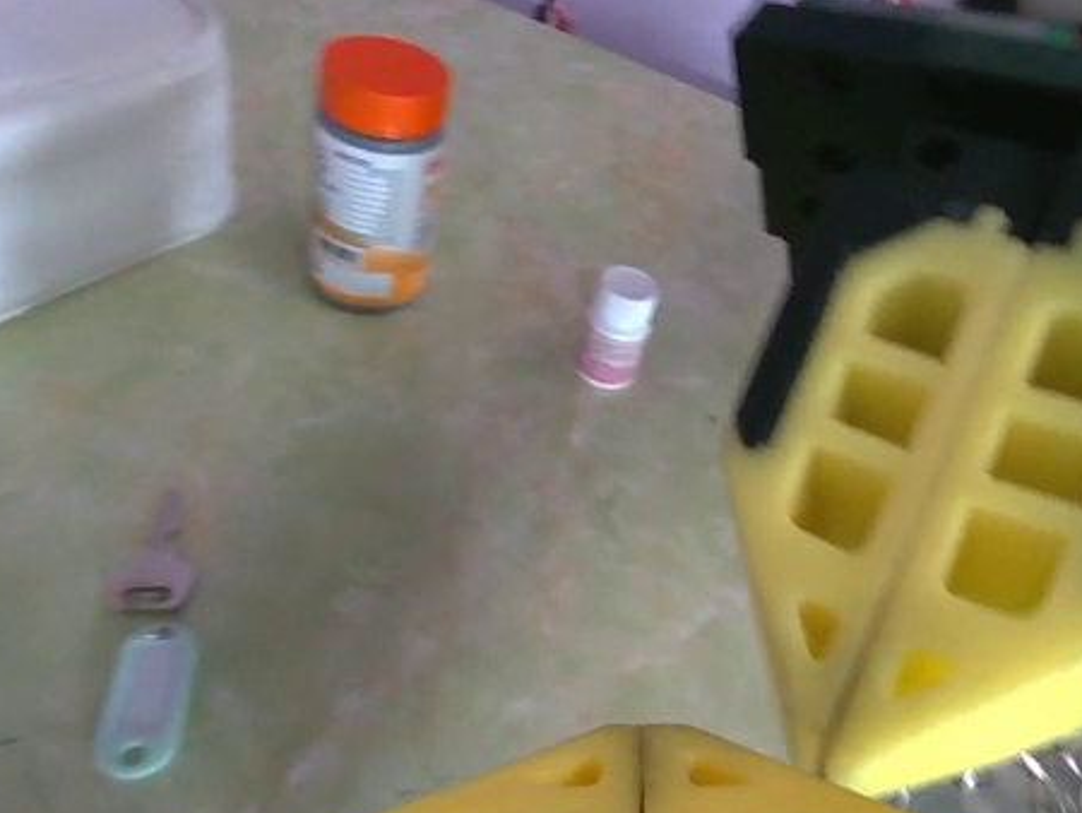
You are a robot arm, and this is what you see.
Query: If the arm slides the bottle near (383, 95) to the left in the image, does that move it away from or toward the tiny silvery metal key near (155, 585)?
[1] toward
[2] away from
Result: [1] toward
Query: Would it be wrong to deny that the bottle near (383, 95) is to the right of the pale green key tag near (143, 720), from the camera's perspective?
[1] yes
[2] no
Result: [1] yes
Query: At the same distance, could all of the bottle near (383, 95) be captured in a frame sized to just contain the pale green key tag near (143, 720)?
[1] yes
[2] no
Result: [2] no
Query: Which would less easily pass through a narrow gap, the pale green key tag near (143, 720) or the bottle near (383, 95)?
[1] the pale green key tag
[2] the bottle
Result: [2] the bottle
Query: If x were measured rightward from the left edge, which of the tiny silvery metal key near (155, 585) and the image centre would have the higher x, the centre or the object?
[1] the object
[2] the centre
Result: [2] the centre
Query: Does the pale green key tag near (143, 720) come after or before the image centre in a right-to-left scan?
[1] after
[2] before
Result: [1] after
